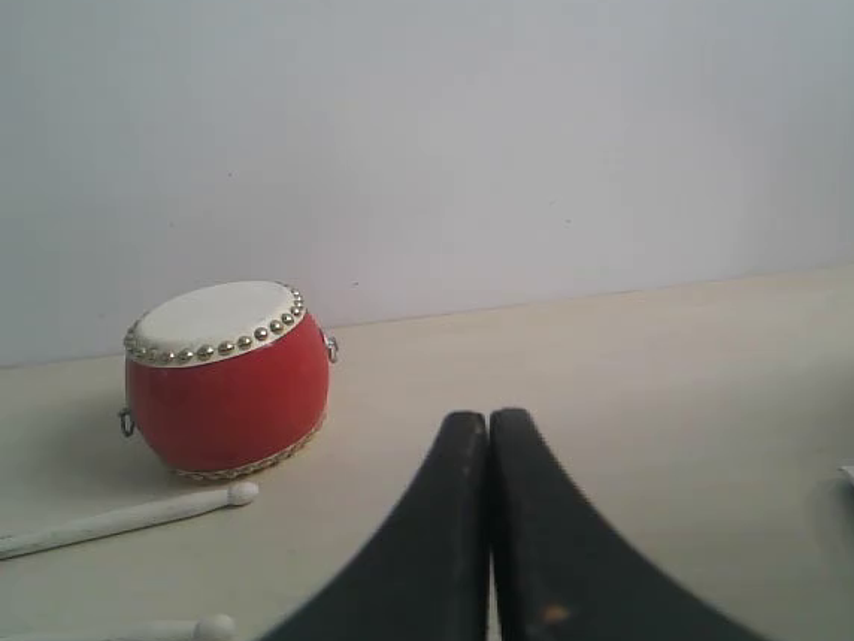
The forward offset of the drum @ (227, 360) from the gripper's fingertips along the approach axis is 12.7 inches.
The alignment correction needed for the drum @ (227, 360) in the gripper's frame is 6.2 inches to the left and 6.0 inches down.
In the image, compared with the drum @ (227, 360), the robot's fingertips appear lower.
